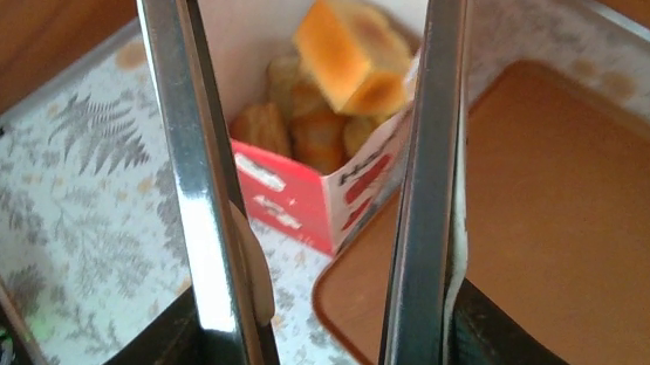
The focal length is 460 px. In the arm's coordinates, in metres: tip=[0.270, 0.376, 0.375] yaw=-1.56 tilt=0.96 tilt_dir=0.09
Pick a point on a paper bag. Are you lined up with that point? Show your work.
Paper bag: pixel (293, 193)
Going straight down, the gripper lands at: (366, 351)
Offset right in the picture ~ -0.038 m
Offset up in the picture ~ 0.086 m
Picture right, in the arm's axes = (cos(yaw), sin(yaw)) = (cos(-1.56), sin(-1.56)) = (0.011, -1.000)
Picture up, in the arm's axes = (-sin(yaw), cos(yaw)) = (1.000, 0.011)
Move = offset right * picture right + offset up * picture up = -0.038 * (0.011, -1.000) + 0.086 * (1.000, 0.011) = (0.086, 0.039) m
Target = tip + move = (0.270, 0.376) + (0.086, 0.039) = (0.356, 0.415) m
Length of the move = sqrt(0.086**2 + 0.039**2) = 0.094 m
Lined up (within 0.02 m)? 0.094 >= 0.02, so no
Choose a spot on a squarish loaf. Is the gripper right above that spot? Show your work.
Squarish loaf: pixel (351, 56)
Going straight down, the gripper lands at: (366, 351)
Offset right in the picture ~ 0.004 m
Offset up in the picture ~ 0.186 m
Picture right, in the arm's axes = (cos(yaw), sin(yaw)) = (cos(-1.56), sin(-1.56)) = (0.011, -1.000)
Picture up, in the arm's axes = (-sin(yaw), cos(yaw)) = (1.000, 0.011)
Move = offset right * picture right + offset up * picture up = 0.004 * (0.011, -1.000) + 0.186 * (1.000, 0.011) = (0.186, -0.002) m
Target = tip + move = (0.270, 0.376) + (0.186, -0.002) = (0.456, 0.374) m
Length of the move = sqrt(0.186**2 + (-0.002)**2) = 0.186 m
Lined up (within 0.02 m)? 0.186 >= 0.02, so no
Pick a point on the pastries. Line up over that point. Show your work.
Pastries: pixel (260, 129)
Going straight down, the gripper lands at: (366, 351)
Offset right in the picture ~ -0.072 m
Offset up in the picture ~ 0.155 m
Picture right, in the arm's axes = (cos(yaw), sin(yaw)) = (cos(-1.56), sin(-1.56)) = (0.011, -1.000)
Picture up, in the arm's axes = (-sin(yaw), cos(yaw)) = (1.000, 0.011)
Move = offset right * picture right + offset up * picture up = -0.072 * (0.011, -1.000) + 0.155 * (1.000, 0.011) = (0.154, 0.074) m
Target = tip + move = (0.270, 0.376) + (0.154, 0.074) = (0.424, 0.450) m
Length of the move = sqrt(0.154**2 + 0.074**2) = 0.171 m
Lined up already (within 0.02 m)? 0.171 >= 0.02, so no
